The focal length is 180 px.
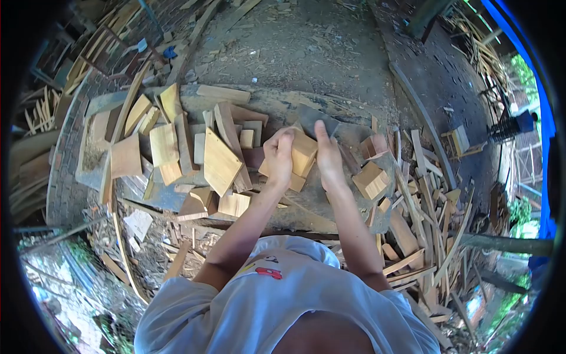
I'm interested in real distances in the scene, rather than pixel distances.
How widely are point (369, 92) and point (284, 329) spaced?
187.3 centimetres

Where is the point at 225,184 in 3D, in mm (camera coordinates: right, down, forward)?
(-188, 20, 554)

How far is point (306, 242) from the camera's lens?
1.479ft

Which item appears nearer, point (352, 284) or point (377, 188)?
point (352, 284)

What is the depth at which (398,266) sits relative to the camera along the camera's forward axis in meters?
1.010

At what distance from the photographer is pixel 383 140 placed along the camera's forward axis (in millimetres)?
506

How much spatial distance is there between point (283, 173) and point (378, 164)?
424mm

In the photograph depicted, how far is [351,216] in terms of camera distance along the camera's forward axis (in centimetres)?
31.4

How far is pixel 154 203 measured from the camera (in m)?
0.717

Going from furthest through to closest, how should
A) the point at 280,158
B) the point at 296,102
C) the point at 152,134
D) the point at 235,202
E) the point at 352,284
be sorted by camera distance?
the point at 296,102 → the point at 235,202 → the point at 152,134 → the point at 280,158 → the point at 352,284

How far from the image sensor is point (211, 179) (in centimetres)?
56.8

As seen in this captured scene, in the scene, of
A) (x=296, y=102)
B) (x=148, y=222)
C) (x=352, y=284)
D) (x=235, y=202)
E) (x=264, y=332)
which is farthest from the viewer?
(x=148, y=222)

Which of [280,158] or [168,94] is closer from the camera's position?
[280,158]

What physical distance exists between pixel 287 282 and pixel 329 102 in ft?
2.587

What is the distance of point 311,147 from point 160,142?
54.9 centimetres

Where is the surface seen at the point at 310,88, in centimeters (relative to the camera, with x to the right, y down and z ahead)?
(22.7, -78.4, 144.4)

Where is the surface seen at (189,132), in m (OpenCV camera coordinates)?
(-0.370, -0.176, 0.616)

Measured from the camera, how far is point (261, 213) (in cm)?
33.0

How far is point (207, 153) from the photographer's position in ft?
1.870

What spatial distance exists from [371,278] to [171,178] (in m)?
0.706

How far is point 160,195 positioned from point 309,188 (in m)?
0.690

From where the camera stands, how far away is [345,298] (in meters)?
0.188

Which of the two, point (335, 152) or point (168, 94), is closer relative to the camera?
point (335, 152)
